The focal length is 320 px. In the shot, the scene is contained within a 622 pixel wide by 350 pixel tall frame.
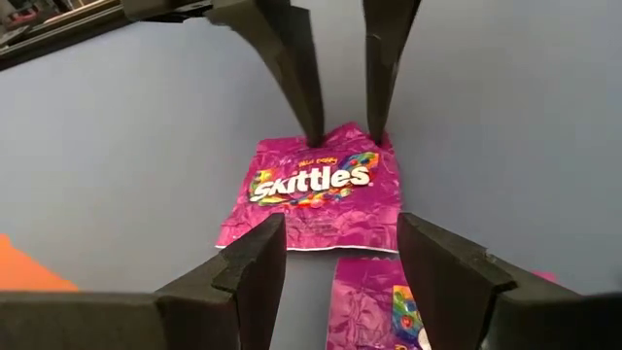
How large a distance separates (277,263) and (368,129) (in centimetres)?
9.4

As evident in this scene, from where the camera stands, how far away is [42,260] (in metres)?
0.180

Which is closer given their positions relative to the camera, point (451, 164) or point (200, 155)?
point (451, 164)

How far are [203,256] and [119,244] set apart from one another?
0.058m

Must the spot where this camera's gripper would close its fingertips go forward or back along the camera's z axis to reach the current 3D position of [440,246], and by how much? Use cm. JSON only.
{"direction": "back", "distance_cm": 3.2}

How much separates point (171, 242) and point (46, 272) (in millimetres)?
50

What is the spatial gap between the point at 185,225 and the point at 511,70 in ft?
0.621

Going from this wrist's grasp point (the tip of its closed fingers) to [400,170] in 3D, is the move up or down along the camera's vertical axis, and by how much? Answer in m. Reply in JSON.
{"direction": "up", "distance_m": 0.022}

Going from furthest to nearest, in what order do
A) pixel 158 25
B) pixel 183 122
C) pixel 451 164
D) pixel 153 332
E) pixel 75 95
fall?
pixel 158 25 → pixel 75 95 → pixel 183 122 → pixel 451 164 → pixel 153 332

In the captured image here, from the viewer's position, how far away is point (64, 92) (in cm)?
33.3

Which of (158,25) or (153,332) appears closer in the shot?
(153,332)

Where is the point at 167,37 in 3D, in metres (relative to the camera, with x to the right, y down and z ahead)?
(-0.161, -0.155, 0.345)

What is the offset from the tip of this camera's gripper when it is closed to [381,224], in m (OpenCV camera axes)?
(0.018, 0.000, 0.018)

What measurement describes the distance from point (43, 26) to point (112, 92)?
30.4 centimetres

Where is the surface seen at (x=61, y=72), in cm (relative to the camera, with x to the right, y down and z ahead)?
(-30.4, -12.7, 37.6)

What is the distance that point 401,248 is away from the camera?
103 millimetres

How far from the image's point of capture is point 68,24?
1.385ft

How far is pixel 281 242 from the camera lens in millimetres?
91

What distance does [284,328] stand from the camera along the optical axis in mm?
117

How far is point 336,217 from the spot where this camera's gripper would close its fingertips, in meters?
0.026

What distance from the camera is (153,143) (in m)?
0.221

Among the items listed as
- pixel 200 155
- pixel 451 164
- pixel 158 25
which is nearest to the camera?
pixel 451 164

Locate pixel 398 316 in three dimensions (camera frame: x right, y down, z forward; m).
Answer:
(0.029, 0.046, 0.105)

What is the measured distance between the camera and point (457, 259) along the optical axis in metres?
0.071

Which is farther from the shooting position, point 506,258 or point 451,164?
point 451,164

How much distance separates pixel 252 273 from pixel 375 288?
6.1 centimetres

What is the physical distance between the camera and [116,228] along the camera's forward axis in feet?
0.582
